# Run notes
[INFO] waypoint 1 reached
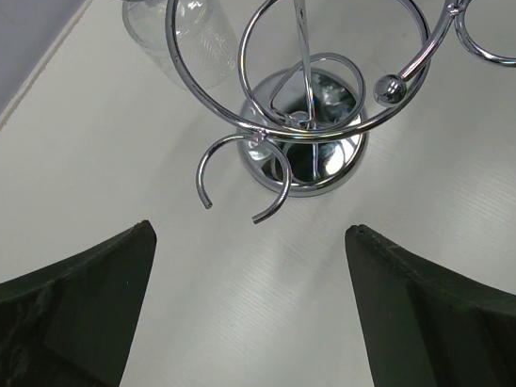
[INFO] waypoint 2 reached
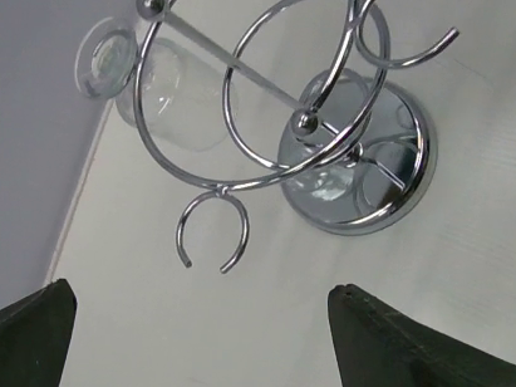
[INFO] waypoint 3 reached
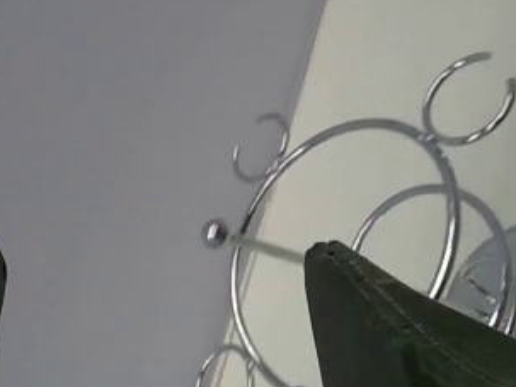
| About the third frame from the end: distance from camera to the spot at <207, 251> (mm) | 416 |
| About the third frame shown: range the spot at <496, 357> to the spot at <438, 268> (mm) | 494 |
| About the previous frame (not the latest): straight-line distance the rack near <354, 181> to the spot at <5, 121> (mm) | 403 |
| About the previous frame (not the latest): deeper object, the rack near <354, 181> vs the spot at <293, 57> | spot at <293, 57> |
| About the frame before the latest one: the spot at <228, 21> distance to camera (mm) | 581 |
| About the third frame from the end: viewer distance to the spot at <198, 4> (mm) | 235 |
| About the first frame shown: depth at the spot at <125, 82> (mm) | 467 |
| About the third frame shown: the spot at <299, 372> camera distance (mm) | 656 |
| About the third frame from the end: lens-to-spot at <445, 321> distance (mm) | 75 |
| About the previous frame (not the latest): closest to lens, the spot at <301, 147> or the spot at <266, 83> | spot at <266, 83> |
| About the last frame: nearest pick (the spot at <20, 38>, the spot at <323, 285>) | spot at <323, 285> |
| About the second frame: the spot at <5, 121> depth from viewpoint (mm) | 559 |
